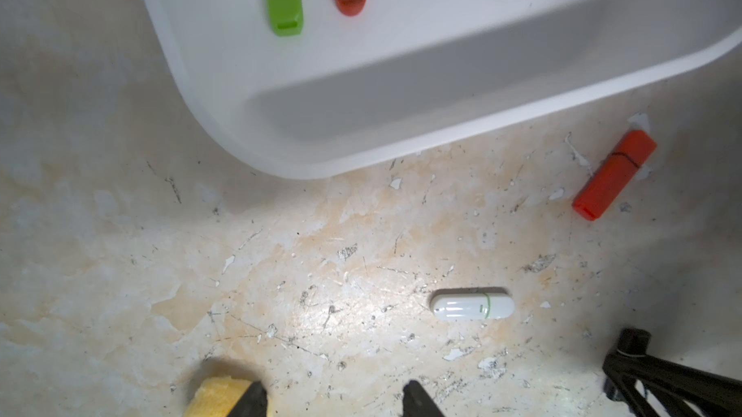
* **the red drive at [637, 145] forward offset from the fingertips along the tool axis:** 11.3 centimetres
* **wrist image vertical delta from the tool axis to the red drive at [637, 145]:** 6.0 centimetres up
